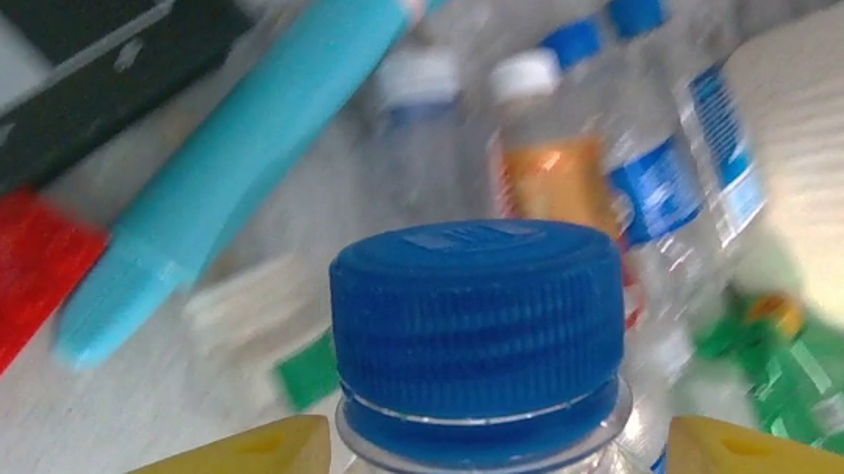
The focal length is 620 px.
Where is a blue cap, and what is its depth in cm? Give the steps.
Pixel: (638, 10)
Opposite edges: (611, 22), (663, 1)
Size in pixels = sqrt((663 - 611)^2 + (22 - 1)^2) = 56 px
True size: about 2.9 cm
Distance = focal length * true size / size in pixels = 620 * 2.9 / 56 = 32.1 cm
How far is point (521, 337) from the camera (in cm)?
6.7
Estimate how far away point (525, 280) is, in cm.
6.7
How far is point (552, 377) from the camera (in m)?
0.069
